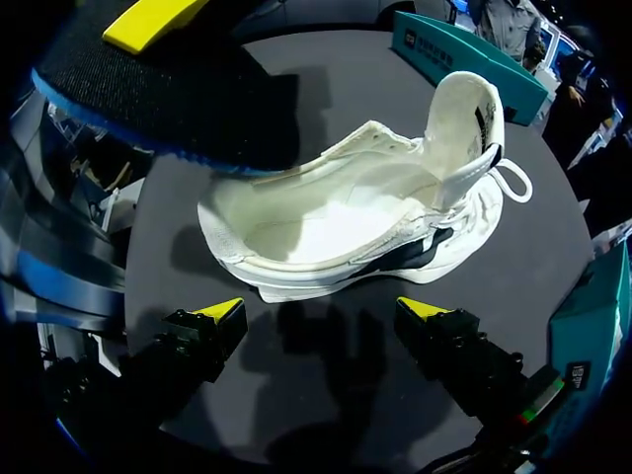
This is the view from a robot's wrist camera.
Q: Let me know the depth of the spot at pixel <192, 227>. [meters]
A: That's 0.229 m.
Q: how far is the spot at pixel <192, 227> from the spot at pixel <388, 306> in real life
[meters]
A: About 0.244 m, straight-line.
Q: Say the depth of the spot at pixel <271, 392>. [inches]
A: Roughly 6.0 in.
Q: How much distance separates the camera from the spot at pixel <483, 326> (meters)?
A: About 0.161 m from the camera.
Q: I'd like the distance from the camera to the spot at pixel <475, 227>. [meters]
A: It's about 0.152 m away.
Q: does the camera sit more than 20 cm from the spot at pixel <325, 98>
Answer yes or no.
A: yes
